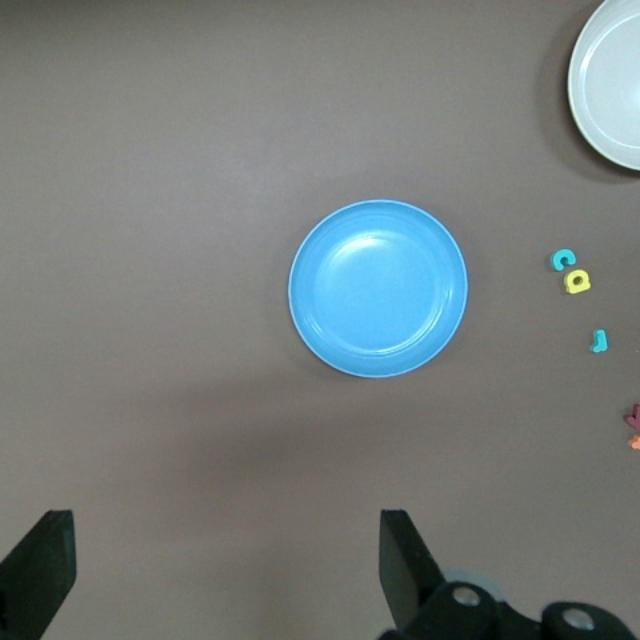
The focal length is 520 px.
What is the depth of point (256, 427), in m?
0.621
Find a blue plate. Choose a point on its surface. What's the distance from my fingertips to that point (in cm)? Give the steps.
Where the fingertips would meet: pixel (229, 521), depth ~ 16.4 cm
Blue plate: pixel (378, 274), depth ~ 58.6 cm
Ahead = object depth - fingertip depth = 58.6 - 16.4 = 42.2 cm
Right of the fingertips ~ 14.2 cm
Down from the fingertips ~ -12.1 cm
Straight-line distance = sqrt(ahead**2 + right**2 + down**2) = sqrt(42.2**2 + 14.2**2 + (-12.1)**2) = 46.1 cm
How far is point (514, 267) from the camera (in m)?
0.585
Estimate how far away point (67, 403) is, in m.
0.626
